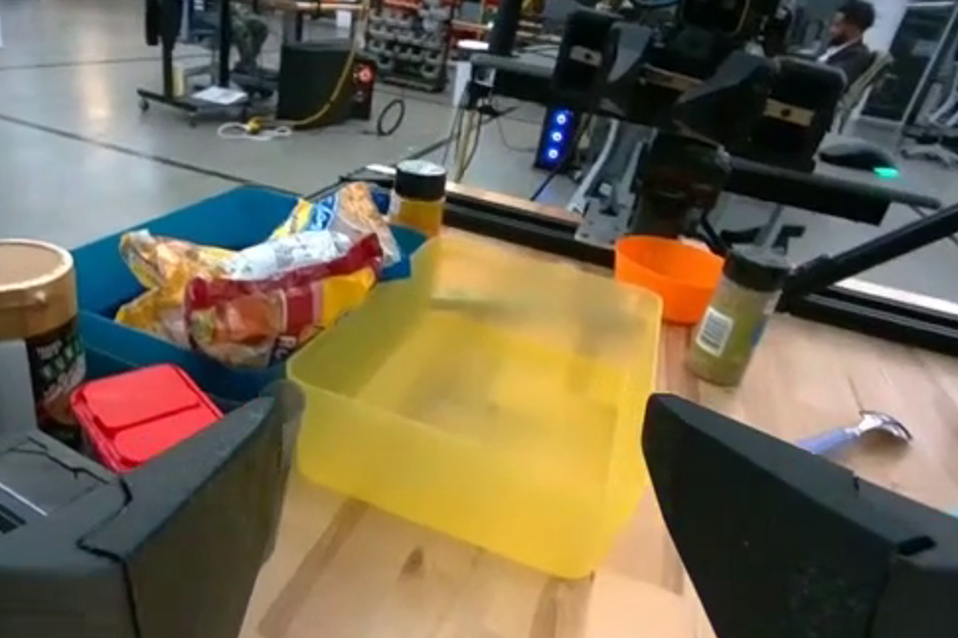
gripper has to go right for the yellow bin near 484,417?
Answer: yes
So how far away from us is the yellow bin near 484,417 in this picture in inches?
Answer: around 16.9 inches
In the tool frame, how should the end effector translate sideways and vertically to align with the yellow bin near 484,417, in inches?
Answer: right: 1.6 inches, down: 6.2 inches
